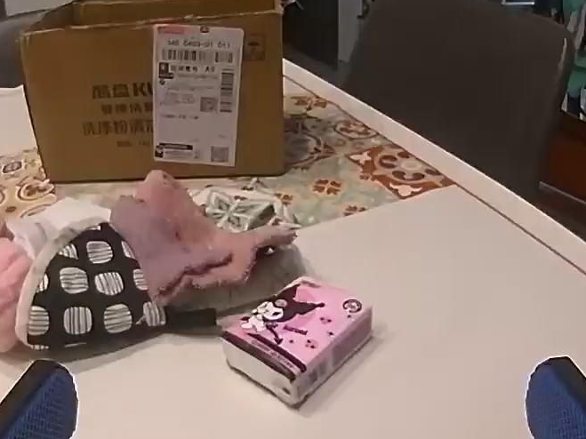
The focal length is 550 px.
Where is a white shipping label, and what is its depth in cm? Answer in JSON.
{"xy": [196, 61], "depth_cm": 43.4}
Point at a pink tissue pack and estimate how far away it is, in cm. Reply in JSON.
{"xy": [300, 334], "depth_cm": 28.2}
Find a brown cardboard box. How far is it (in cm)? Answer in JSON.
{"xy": [87, 61], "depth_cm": 42.6}
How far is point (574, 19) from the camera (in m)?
1.265
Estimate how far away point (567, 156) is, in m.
1.508
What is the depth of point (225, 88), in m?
0.450
